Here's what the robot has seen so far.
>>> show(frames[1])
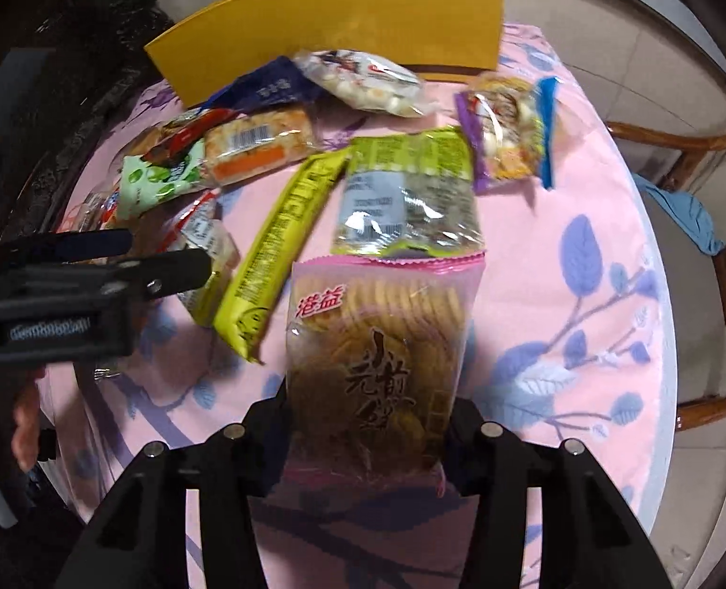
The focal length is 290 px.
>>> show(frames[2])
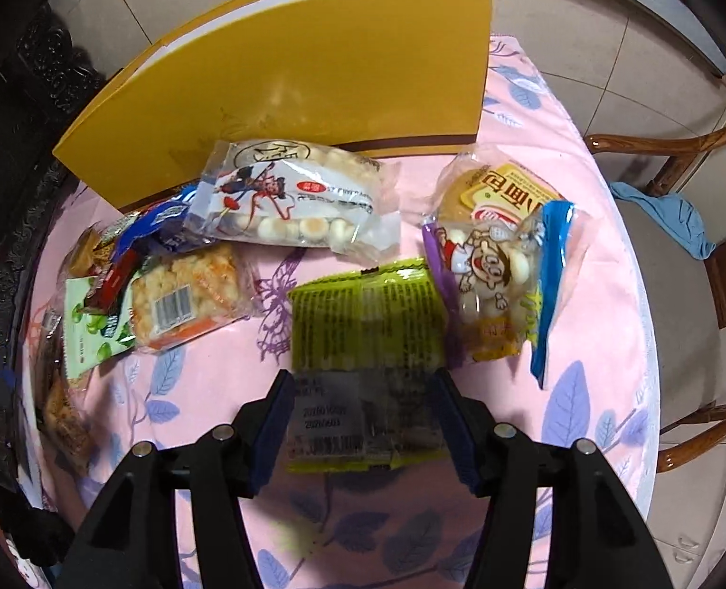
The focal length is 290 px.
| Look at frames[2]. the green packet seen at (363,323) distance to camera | 13.4 cm |
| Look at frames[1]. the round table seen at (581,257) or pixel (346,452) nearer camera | pixel (346,452) |
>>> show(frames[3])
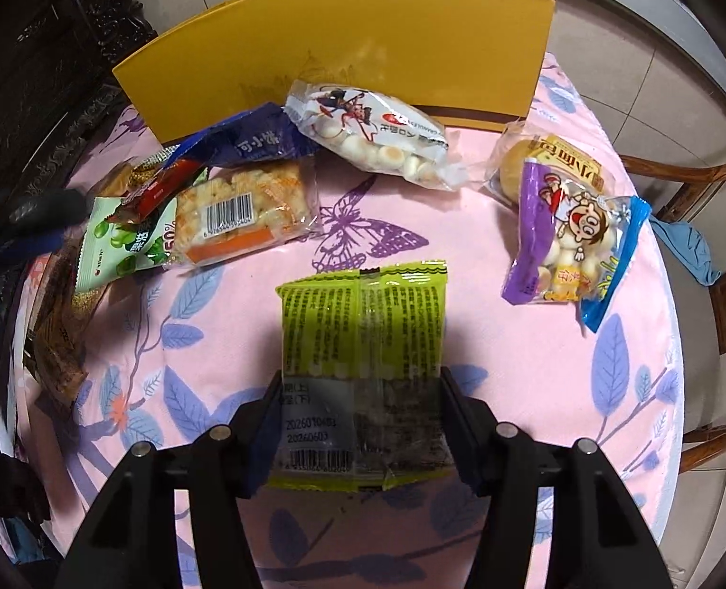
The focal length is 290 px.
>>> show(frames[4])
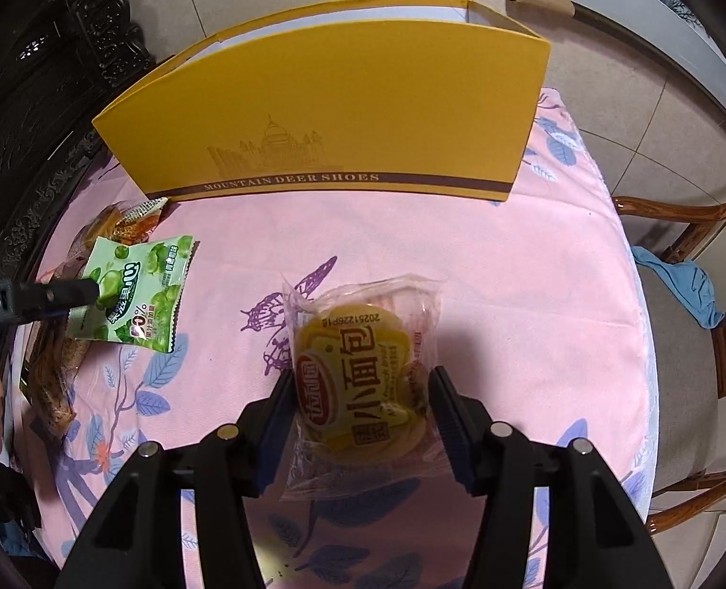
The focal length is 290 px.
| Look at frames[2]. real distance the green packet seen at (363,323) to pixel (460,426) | 6.7 cm |
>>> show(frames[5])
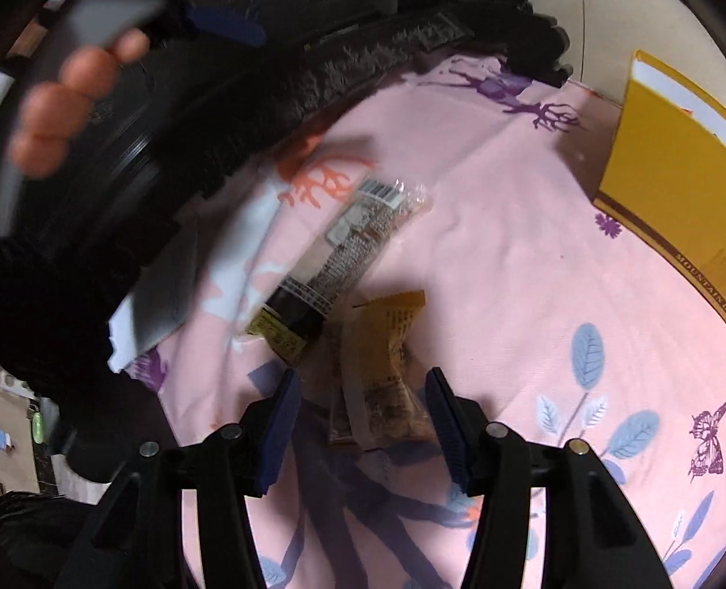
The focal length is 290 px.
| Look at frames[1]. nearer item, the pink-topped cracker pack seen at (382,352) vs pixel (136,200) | the pink-topped cracker pack seen at (382,352) |
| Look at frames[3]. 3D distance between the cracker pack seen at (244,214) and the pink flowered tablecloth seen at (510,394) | 15.3 cm |
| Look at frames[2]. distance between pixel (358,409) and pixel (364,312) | 4.5 cm |
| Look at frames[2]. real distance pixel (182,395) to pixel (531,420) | 20.1 cm |
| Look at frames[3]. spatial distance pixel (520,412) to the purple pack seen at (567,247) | 7.9 cm |
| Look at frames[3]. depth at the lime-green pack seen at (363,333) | 11.4 cm |
